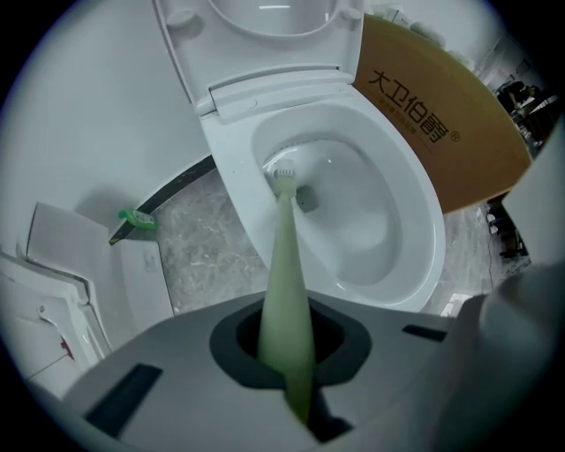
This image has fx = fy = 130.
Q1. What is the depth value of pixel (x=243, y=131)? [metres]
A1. 0.191

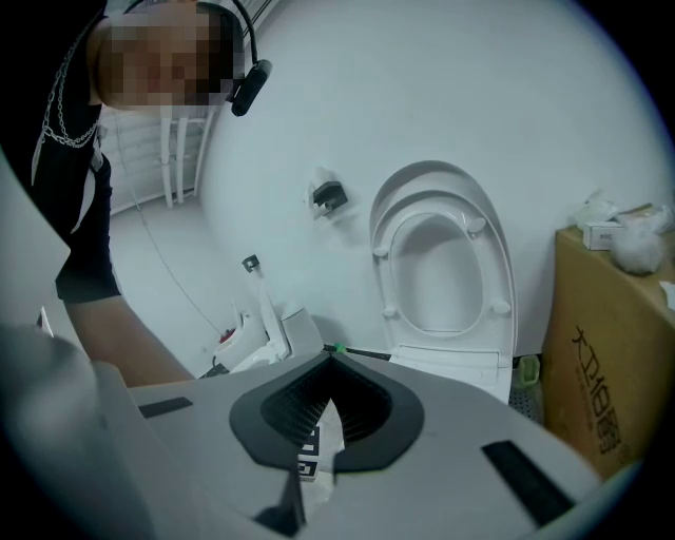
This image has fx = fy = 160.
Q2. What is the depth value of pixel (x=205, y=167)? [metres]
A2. 1.430

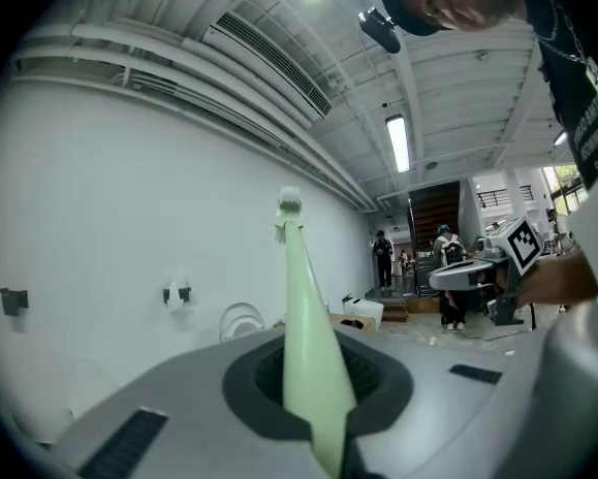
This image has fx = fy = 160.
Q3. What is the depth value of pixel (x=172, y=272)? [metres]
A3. 0.880

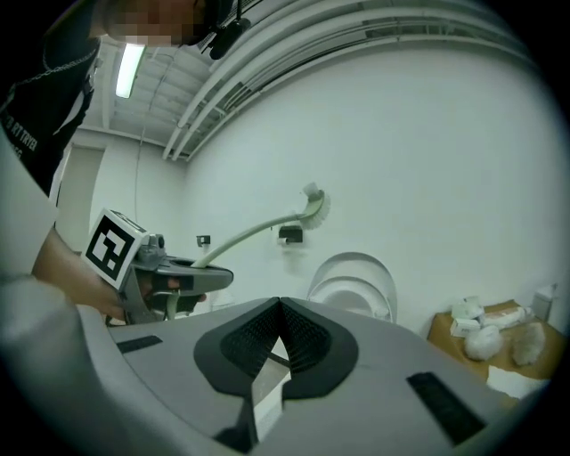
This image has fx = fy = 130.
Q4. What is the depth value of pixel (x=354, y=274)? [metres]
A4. 0.480

